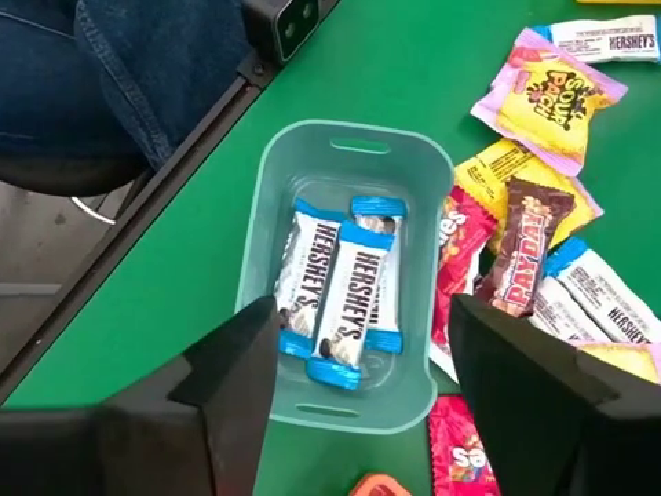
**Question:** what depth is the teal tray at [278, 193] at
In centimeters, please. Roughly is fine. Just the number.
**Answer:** 27

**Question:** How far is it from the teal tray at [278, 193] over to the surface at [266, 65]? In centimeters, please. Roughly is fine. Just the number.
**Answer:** 10

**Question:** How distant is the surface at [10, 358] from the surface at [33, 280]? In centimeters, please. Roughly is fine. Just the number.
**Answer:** 97

